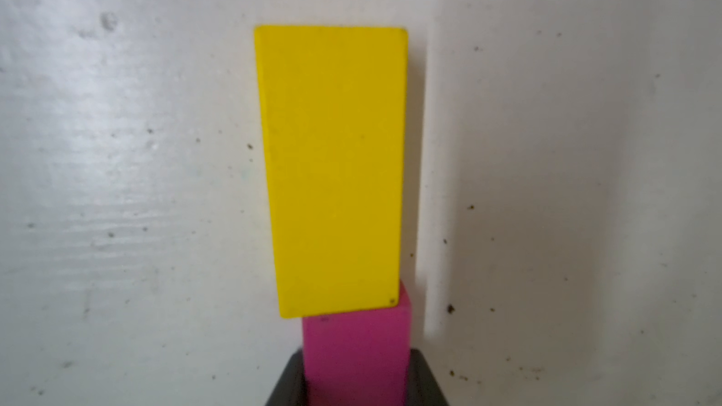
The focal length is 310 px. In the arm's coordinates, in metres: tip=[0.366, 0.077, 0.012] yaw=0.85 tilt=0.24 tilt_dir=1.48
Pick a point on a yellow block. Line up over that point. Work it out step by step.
Yellow block: at (332, 73)
Where the gripper would land: (351, 372)
Offset right in the image ~ -0.006 m
Offset up in the image ~ 0.081 m
Image right, in the arm's axes = (cos(yaw), sin(yaw)) = (cos(0.85), sin(0.85)) = (0.660, 0.751)
Image up, in the arm's axes = (-sin(yaw), cos(yaw)) = (-0.751, 0.660)
Move = offset right * image right + offset up * image up = -0.006 * (0.660, 0.751) + 0.081 * (-0.751, 0.660) = (-0.065, 0.049) m
Target = tip + move = (0.366, 0.077) + (-0.065, 0.049) = (0.301, 0.126) m
Length of the move = sqrt((-0.065)**2 + 0.049**2) = 0.081 m
Lined up before moving (within 0.02 m)? 0.081 >= 0.02, so no
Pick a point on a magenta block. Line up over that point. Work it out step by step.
Magenta block: at (356, 345)
Where the gripper would land: (351, 372)
Offset right in the image ~ -0.001 m
Offset up in the image ~ 0.018 m
Image right, in the arm's axes = (cos(yaw), sin(yaw)) = (cos(0.85), sin(0.85)) = (0.660, 0.751)
Image up, in the arm's axes = (-sin(yaw), cos(yaw)) = (-0.751, 0.660)
Move = offset right * image right + offset up * image up = -0.001 * (0.660, 0.751) + 0.018 * (-0.751, 0.660) = (-0.014, 0.011) m
Target = tip + move = (0.366, 0.077) + (-0.014, 0.011) = (0.352, 0.088) m
Length of the move = sqrt((-0.014)**2 + 0.011**2) = 0.018 m
Lined up before moving (within 0.02 m)? 0.018 < 0.02, so yes
